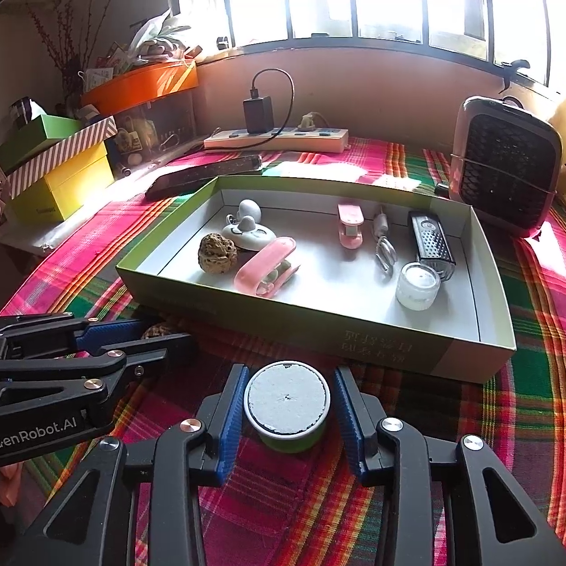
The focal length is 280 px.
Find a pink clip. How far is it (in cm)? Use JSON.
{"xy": [250, 279], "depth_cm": 16.5}
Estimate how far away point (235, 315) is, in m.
0.15
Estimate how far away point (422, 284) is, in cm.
15.4
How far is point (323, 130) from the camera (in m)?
0.40
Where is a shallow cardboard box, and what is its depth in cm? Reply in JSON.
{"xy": [313, 316], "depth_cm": 12.6}
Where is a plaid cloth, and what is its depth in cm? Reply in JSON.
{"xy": [273, 530], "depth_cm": 9.0}
